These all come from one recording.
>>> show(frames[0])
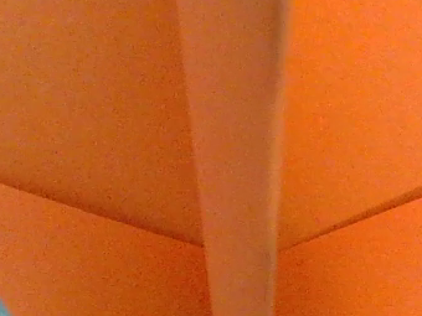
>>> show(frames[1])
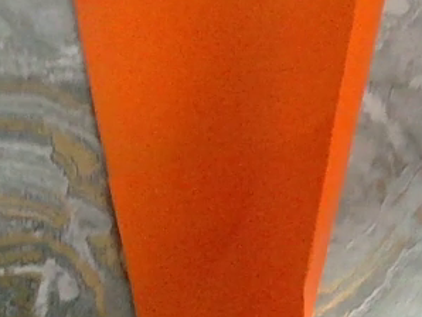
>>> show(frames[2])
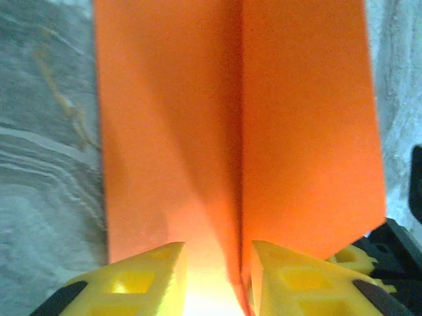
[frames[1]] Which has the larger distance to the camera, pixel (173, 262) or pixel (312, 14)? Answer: pixel (312, 14)
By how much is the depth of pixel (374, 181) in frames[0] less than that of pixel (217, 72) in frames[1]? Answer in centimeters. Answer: 3.7 centimetres
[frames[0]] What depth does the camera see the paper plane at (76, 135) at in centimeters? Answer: 7.7 centimetres
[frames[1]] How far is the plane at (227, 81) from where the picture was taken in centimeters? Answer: 11.5 centimetres
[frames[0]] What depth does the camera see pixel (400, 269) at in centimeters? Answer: 8.0 centimetres
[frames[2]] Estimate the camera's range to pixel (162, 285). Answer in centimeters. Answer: 6.2 centimetres
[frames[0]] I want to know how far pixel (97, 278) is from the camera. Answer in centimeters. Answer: 7.9 centimetres
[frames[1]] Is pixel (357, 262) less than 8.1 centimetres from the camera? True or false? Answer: false
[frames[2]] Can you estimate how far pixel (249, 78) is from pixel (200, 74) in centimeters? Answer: 2.3 centimetres
